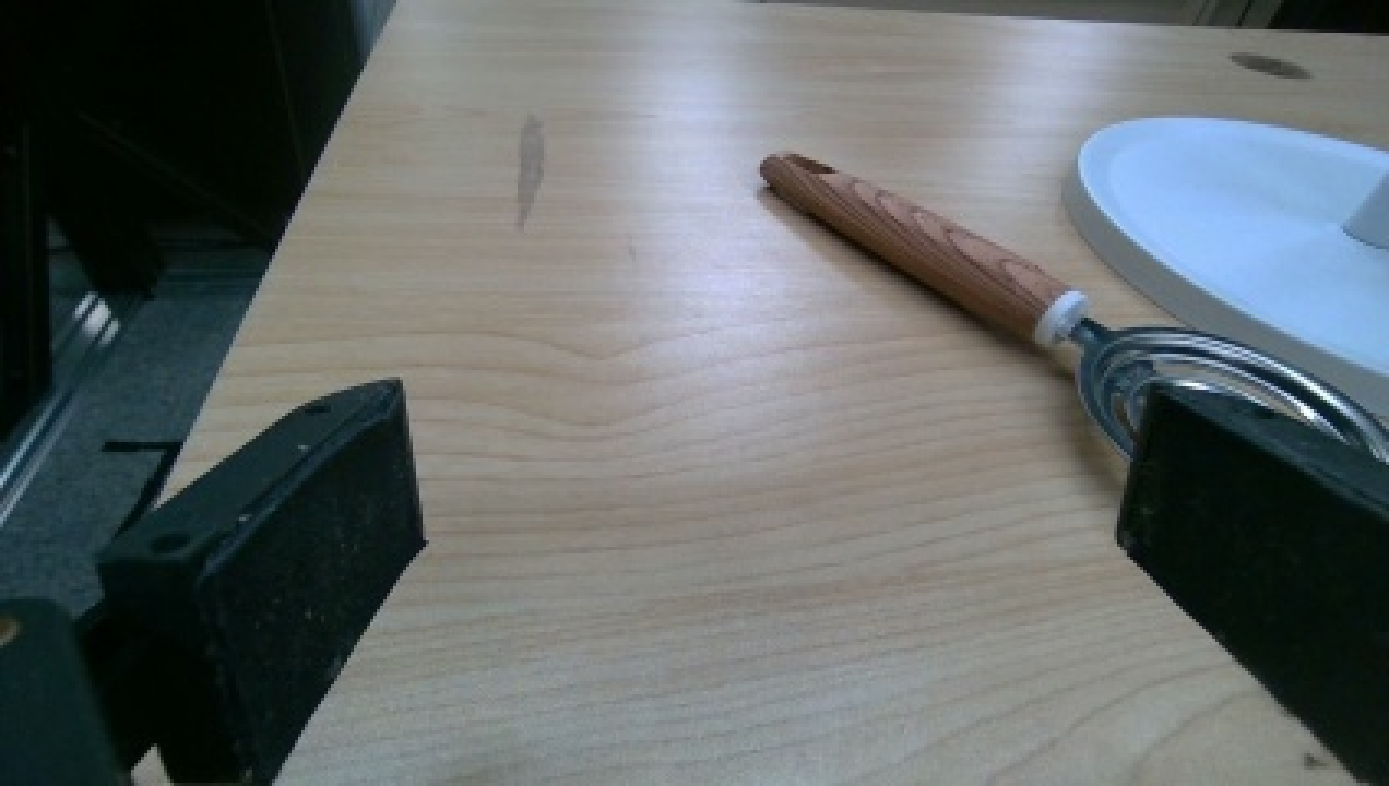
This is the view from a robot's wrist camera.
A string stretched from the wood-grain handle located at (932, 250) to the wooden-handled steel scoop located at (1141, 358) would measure 64 millimeters.
